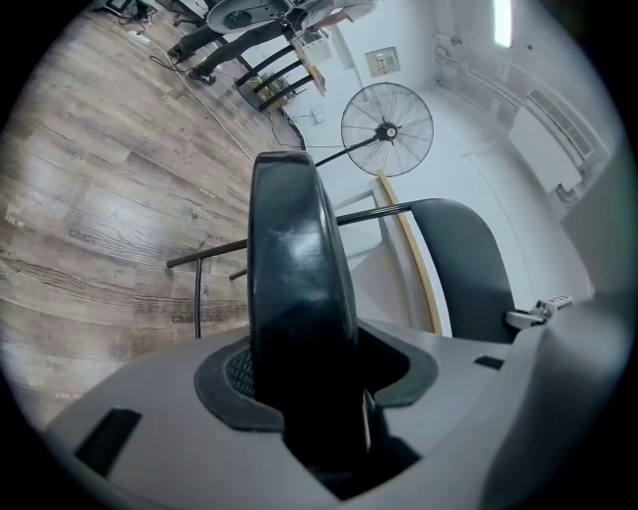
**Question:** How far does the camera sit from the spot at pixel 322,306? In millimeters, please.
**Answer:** 68 mm

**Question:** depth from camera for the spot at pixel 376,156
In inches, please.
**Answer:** 46.0 in

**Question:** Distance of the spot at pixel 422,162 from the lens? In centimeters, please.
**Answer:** 152.8 cm

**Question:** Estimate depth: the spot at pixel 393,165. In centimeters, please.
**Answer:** 118.3 cm

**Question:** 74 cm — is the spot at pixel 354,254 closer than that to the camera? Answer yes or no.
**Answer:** no

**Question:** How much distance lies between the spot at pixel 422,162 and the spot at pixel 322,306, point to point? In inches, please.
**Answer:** 90.1 in

